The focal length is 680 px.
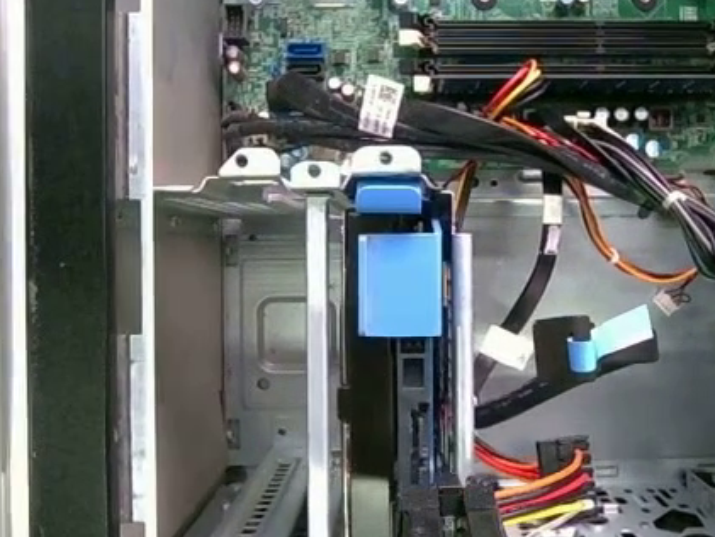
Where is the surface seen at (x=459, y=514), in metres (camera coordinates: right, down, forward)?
(0.023, 0.054, 0.149)

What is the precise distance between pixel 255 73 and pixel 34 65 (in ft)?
0.53

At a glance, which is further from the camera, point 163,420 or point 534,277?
point 534,277

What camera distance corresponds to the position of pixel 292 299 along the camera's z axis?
325 mm

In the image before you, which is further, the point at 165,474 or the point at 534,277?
the point at 534,277

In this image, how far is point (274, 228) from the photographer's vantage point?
324mm

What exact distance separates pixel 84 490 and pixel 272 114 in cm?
18.2

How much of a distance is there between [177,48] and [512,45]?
144mm

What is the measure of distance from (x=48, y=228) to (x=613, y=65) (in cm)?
24.5

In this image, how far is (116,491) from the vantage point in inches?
6.35

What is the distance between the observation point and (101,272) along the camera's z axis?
15.7cm

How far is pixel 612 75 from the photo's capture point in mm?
275

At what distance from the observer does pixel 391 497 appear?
17.5 cm

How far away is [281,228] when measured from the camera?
32.4 centimetres

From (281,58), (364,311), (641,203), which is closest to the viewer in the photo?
(364,311)

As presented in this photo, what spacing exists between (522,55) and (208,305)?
177mm

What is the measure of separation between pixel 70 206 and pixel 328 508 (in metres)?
0.10

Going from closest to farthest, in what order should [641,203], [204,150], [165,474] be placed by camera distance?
1. [165,474]
2. [641,203]
3. [204,150]

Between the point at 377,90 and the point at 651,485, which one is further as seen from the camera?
the point at 651,485

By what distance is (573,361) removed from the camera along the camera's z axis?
0.745ft

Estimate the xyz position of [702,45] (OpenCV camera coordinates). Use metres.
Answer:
(0.155, -0.101, 0.289)

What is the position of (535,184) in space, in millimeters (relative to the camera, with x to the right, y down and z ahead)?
(85, -40, 315)

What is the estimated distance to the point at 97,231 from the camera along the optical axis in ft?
0.51
